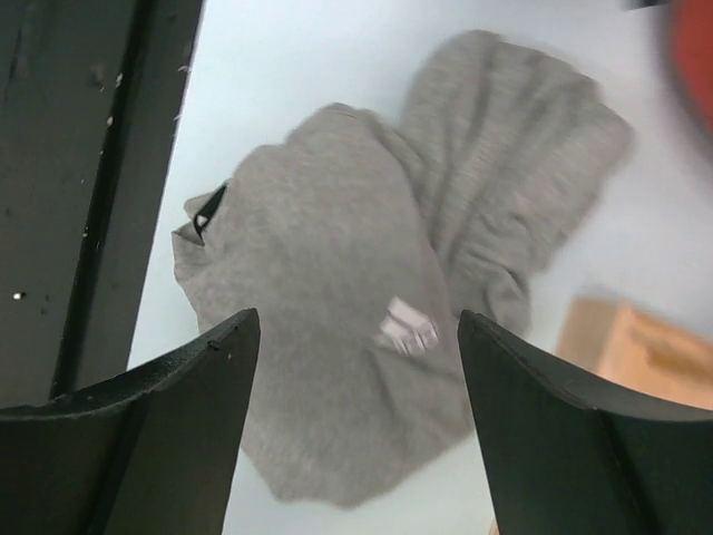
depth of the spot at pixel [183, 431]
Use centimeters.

8.9 centimeters

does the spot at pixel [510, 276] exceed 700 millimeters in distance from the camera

no

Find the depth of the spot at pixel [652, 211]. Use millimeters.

403 millimeters

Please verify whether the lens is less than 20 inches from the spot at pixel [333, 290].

yes

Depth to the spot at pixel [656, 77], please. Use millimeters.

400 millimeters

